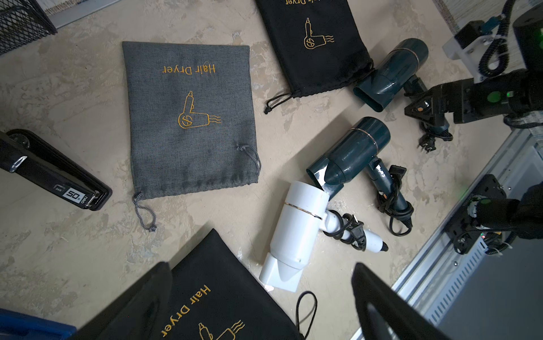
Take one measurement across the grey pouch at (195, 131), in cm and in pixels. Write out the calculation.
Real size: about 20.1 cm
Edges: (131, 136), (254, 128)
Size in the image = sqrt((254 - 131)^2 + (136 - 128)^2) = 123 px
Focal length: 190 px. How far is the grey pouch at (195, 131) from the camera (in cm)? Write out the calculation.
Distance = focal length * real size / size in the image = 190 * 20.1 / 123 = 31.0 cm
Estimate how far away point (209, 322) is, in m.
0.296
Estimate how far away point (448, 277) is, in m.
0.410
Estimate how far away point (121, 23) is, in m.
0.322
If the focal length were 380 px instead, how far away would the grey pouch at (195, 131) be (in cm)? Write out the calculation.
Distance = focal length * real size / size in the image = 380 * 20.1 / 123 = 62.1 cm
